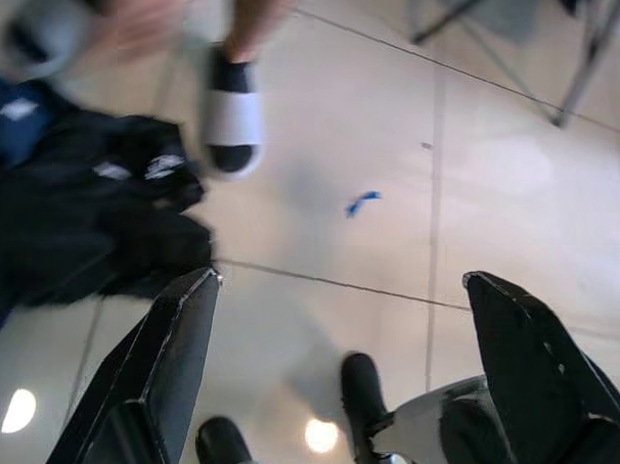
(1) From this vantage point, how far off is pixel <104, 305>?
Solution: 662 millimetres
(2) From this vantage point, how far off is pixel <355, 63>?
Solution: 935 millimetres
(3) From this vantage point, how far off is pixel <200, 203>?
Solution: 750 millimetres
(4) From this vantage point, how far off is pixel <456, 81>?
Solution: 1021 millimetres
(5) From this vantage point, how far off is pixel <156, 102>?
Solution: 771 millimetres
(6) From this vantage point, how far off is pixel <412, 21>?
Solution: 1025 millimetres
